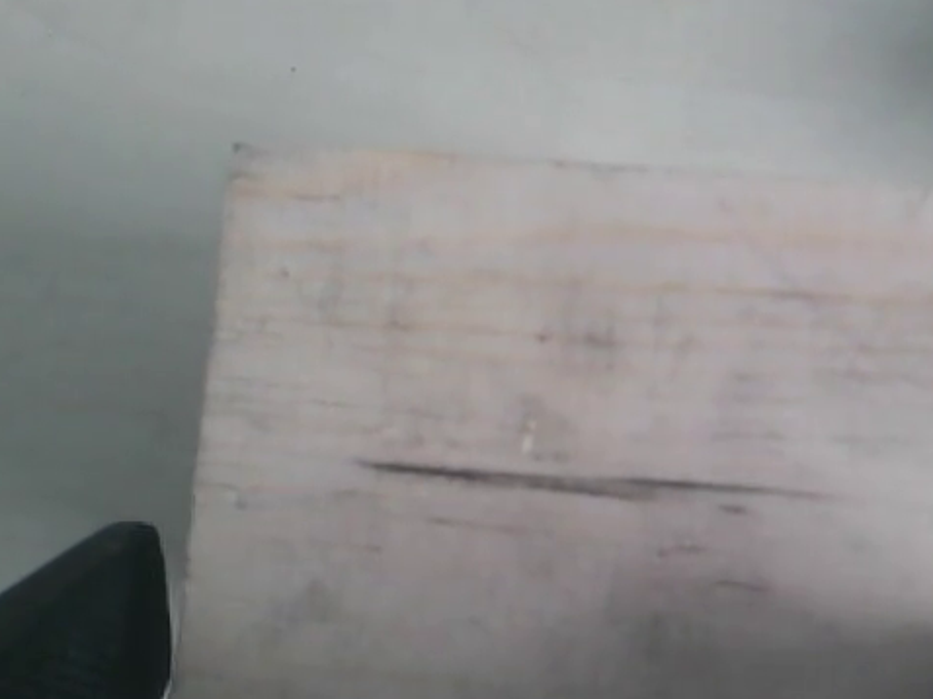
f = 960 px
In the camera picture, the jaws need to travel toward the thin dark slit located at (584, 483) by going up.
The thin dark slit located at (584, 483) is at a depth of 3.8 inches.
Laterally, the thin dark slit located at (584, 483) lies away from the gripper tips by 0.3 inches to the right.
